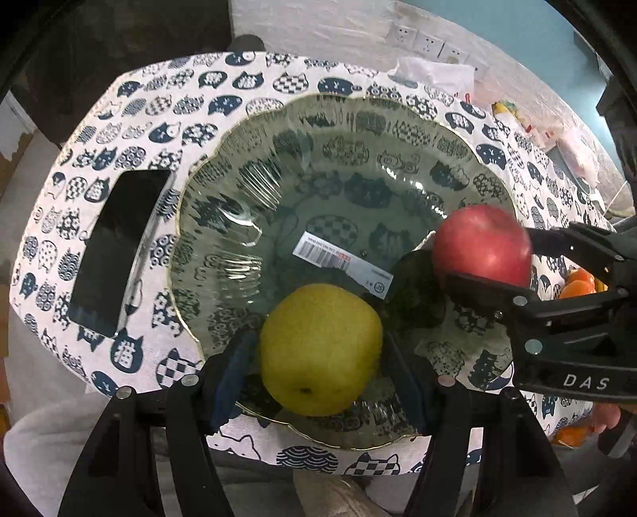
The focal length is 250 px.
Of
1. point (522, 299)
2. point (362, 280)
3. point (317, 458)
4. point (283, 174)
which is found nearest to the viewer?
point (522, 299)

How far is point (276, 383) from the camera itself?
8.9 cm

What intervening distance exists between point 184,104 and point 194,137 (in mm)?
66

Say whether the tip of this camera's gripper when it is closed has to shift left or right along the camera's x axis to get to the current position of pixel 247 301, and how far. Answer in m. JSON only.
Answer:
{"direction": "left", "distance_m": 0.048}

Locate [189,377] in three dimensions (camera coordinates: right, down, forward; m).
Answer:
(-0.046, 0.039, 0.073)

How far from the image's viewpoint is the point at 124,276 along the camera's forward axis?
15.0 cm

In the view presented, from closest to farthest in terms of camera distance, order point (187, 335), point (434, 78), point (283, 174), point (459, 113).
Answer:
point (187, 335), point (283, 174), point (459, 113), point (434, 78)

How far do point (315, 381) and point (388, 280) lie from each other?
0.113m

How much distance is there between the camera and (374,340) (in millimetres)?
102

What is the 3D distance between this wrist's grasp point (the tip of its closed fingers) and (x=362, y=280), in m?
0.062

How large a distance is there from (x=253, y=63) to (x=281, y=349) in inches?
12.52

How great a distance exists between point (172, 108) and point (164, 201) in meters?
0.138

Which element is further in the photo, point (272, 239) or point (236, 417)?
point (272, 239)

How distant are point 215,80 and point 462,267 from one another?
1.056ft

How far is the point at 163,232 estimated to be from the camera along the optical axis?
179 millimetres

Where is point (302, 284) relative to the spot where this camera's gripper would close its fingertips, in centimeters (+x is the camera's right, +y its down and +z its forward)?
(-1.0, -2.4, 4.2)

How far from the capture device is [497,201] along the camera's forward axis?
15.1 cm

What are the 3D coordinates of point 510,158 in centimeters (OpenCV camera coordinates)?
(24.5, -14.0, 21.2)

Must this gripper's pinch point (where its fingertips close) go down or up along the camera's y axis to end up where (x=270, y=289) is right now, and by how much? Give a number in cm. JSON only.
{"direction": "up", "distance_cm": 2.0}

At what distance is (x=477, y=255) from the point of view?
10.4 cm

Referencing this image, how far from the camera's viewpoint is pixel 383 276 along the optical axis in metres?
0.178

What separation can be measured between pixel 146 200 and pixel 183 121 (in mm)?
110

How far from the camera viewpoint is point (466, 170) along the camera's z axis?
0.169 m

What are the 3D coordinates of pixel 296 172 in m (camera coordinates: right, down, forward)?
(-0.018, -0.084, 0.200)

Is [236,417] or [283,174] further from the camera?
[283,174]

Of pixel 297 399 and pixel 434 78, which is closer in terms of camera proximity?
pixel 297 399

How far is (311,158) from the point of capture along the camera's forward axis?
20.2 cm
